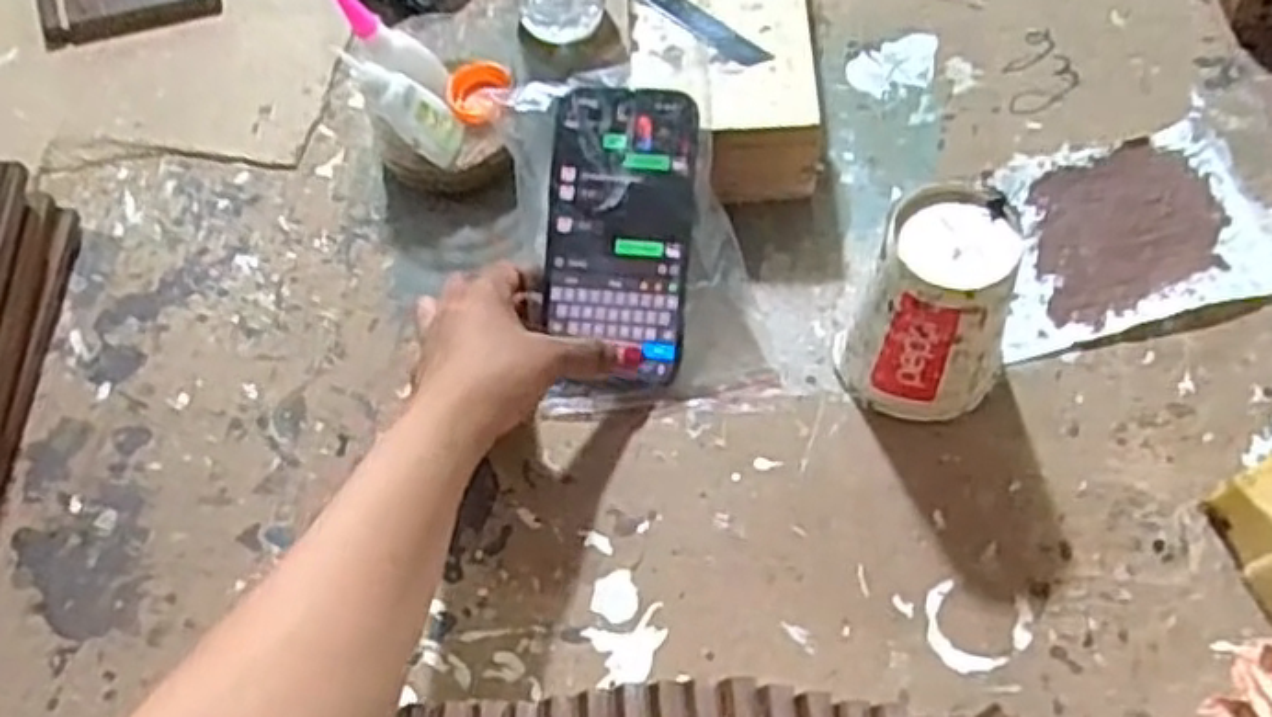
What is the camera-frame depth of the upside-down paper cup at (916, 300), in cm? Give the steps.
Edges: (932, 183), (930, 421)
Real size across the line of sight ≈ 12.2 cm
Size in pixels = √((932 − 930)² + (421 − 183)²) = 238 px
Focal length ≈ 1110 px
Depth = focal length × real size ÷ size in pixels = 1110 × 12.2 ÷ 238 = 56.9 cm
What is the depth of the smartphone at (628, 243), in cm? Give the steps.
Edges: (630, 89), (606, 389)
Real size across the line of sight ≈ 16.9 cm
Size in pixels = √((630 − 606)² + (389 − 89)²) = 301 px
Depth = focal length × real size ÷ size in pixels = 1110 × 16.9 ÷ 301 = 62.3 cm
